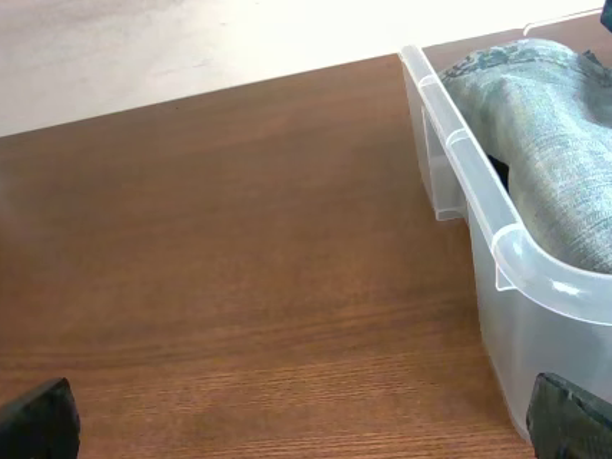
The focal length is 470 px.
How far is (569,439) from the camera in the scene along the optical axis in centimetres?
8.0

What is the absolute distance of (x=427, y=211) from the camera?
351 millimetres

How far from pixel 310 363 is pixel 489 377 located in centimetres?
9.9

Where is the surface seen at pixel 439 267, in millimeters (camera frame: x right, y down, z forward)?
(88, 25, 308)

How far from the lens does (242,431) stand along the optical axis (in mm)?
250

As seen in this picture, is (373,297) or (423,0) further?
(423,0)

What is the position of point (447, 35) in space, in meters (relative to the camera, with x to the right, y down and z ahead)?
(0.172, -0.235, 0.564)

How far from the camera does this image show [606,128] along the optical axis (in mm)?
221

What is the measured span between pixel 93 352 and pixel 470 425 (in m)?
0.24

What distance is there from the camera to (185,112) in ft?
1.90

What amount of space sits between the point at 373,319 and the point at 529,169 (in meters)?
0.13

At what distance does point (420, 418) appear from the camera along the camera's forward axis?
0.24 m

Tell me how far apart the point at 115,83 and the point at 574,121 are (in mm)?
553

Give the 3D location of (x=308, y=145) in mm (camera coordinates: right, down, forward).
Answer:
(3, -82, 458)

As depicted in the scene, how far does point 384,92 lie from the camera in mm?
506

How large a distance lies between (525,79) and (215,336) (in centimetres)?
24.1

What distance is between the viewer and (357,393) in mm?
253

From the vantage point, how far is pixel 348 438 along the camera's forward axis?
0.24 meters

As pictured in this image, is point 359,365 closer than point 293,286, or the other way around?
point 359,365

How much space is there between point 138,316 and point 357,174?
0.693ft

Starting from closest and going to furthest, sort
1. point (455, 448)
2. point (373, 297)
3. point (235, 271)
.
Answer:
point (455, 448) < point (373, 297) < point (235, 271)

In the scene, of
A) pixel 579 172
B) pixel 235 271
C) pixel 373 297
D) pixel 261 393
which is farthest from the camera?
pixel 235 271
